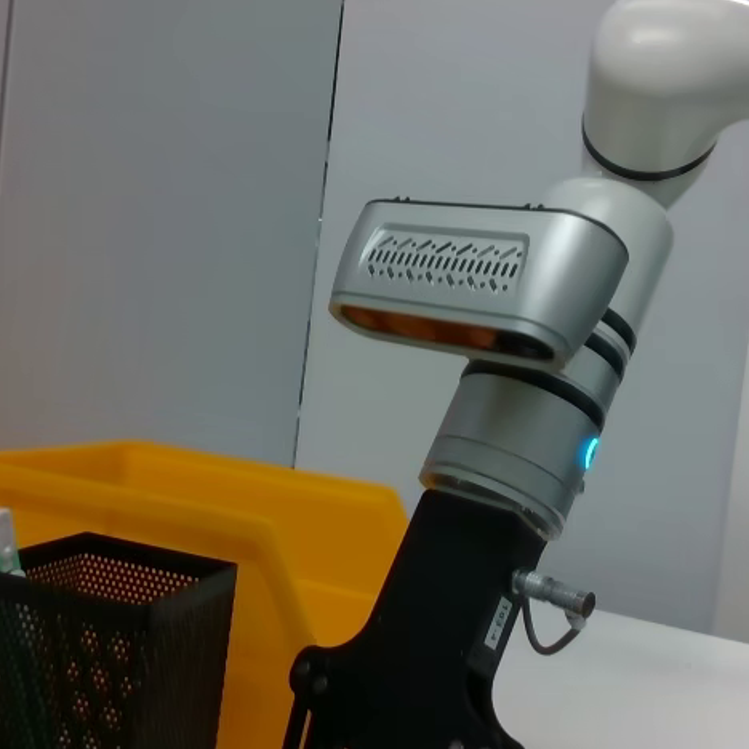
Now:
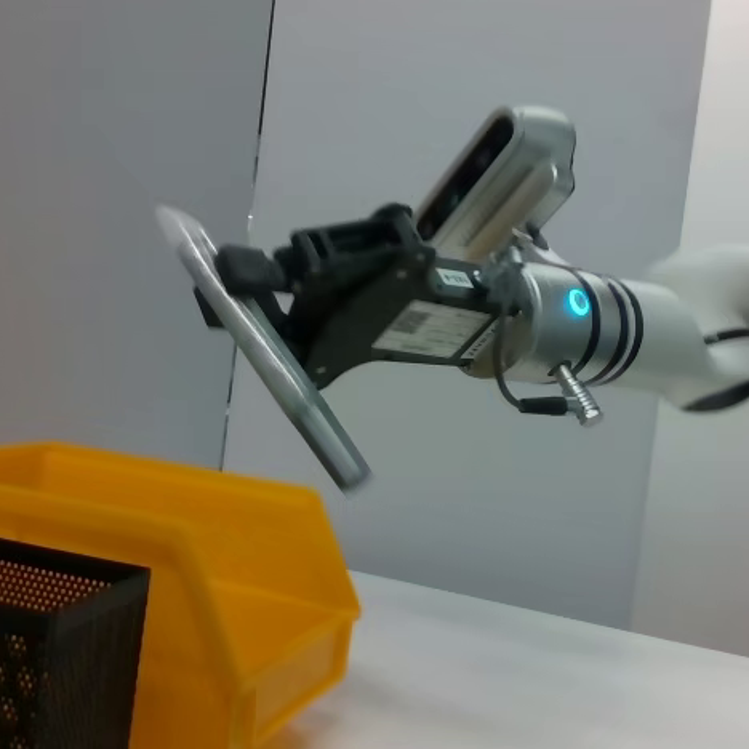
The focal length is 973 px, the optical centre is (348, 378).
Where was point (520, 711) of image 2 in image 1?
[604, 714]
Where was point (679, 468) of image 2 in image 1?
out of view
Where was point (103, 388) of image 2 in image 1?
[179, 387]
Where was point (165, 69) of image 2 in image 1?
[239, 71]
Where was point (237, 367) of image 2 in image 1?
[309, 366]
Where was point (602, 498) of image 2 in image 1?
[682, 498]
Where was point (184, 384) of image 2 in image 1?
[257, 384]
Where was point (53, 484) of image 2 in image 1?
[135, 481]
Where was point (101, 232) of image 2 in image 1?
[178, 234]
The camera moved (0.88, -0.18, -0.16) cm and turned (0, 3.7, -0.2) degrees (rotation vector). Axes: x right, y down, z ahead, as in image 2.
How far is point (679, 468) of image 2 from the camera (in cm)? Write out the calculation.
In image 1: out of view, so can't triangulate
Depth by eye ≈ 266.0 cm
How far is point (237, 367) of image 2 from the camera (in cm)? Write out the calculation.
In image 1: (309, 366)
Lens distortion: small
Without the rotation = (309, 366) rotated by (0, -3.7, 0.2) degrees = (246, 366)
Shift in x = 246 - 237 = 9 px, too small to triangulate
Depth by eye ≈ 94.0 cm
